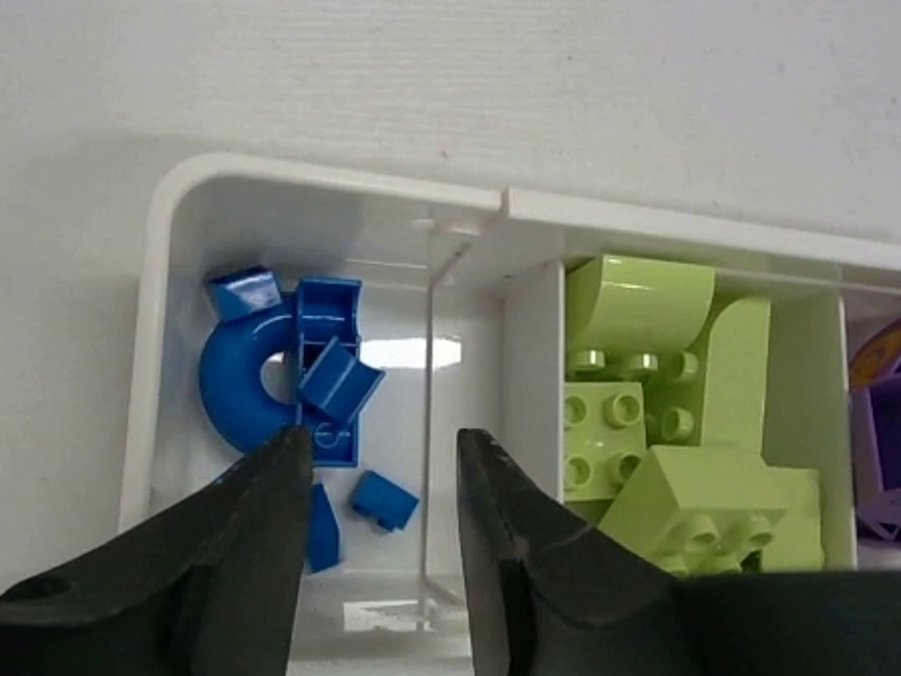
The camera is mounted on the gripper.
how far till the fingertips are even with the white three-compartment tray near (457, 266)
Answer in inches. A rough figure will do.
About 3in.
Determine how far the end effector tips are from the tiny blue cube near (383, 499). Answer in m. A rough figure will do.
About 0.06m.
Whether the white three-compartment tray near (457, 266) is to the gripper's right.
Yes.
